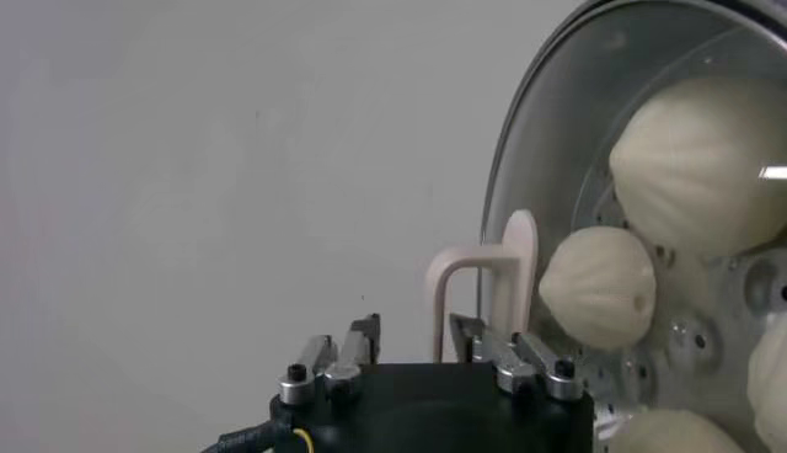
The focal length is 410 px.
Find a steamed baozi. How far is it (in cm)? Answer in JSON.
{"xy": [600, 289], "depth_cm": 23.1}
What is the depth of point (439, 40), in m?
0.487
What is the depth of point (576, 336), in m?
0.260
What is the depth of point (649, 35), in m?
0.192
